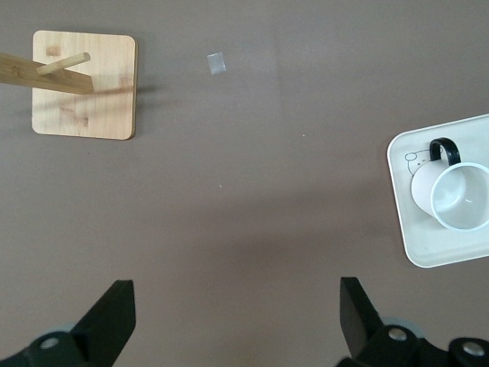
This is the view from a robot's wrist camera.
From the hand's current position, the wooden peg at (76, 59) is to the left.
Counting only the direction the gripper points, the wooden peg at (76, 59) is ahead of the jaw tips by two hundred thirty-seven millimetres.
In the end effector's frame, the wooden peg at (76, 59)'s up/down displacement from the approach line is one hundred forty-eight millimetres up.
